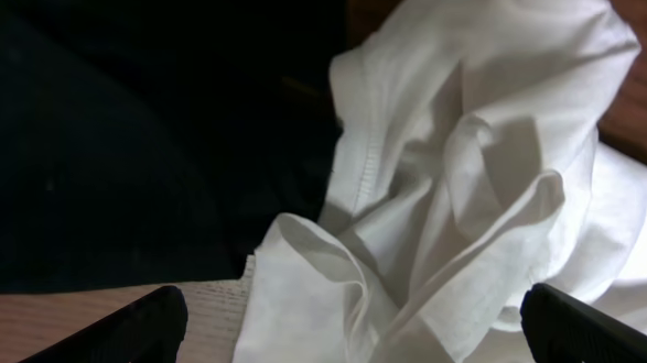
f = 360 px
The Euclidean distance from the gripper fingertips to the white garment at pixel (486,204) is 80 millimeters.
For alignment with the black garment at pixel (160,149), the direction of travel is left.
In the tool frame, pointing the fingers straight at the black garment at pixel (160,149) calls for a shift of 74 millimeters to the left and 22 millimeters up.
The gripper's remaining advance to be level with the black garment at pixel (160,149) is 57 millimeters.
